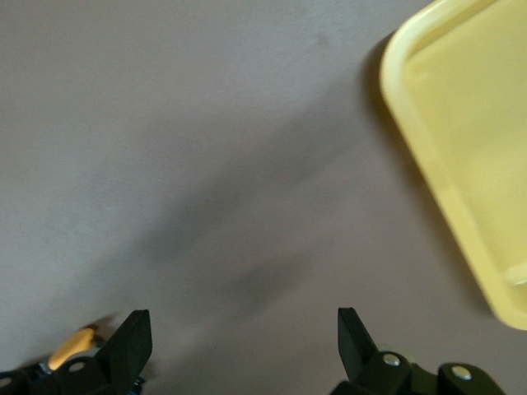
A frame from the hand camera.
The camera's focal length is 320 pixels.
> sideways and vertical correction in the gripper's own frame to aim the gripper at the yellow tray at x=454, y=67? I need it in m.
right: 0.145 metres, then up: 0.145 metres
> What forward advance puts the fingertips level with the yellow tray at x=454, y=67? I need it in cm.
7.5 centimetres
